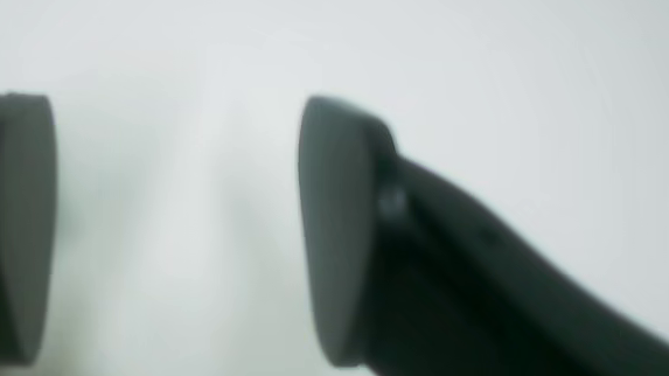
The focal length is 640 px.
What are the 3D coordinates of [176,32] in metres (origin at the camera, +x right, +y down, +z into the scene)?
(-0.062, -0.061, 0.243)

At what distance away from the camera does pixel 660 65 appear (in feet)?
1.055

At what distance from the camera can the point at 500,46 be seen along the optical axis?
0.296 meters

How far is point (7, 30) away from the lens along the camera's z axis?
215 mm

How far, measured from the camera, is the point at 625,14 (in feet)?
1.082

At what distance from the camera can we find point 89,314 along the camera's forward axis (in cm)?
18.2

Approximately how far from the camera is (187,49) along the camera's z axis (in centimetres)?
24.1

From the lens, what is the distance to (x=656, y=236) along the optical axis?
277 millimetres

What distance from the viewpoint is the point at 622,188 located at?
283mm

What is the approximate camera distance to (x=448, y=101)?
0.273m

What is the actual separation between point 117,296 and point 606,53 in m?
0.239

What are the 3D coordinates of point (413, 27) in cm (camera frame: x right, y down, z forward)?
(3.1, -6.8, 28.6)

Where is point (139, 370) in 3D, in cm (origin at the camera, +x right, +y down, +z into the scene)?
(-5.7, 5.4, 18.2)
